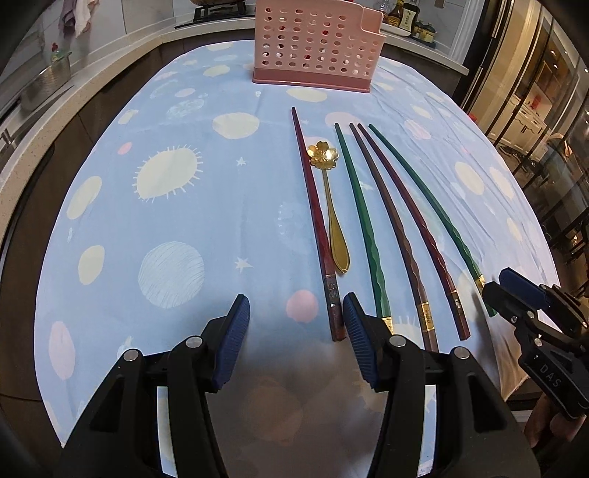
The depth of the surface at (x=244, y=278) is 135 mm.
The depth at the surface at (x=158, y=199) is 157 mm.
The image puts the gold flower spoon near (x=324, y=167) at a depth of 187 mm.
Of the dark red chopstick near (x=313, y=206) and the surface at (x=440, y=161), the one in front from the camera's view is the dark red chopstick near (x=313, y=206).
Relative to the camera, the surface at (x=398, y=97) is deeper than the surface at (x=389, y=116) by 46 mm.
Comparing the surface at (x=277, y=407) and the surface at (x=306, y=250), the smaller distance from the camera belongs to the surface at (x=277, y=407).
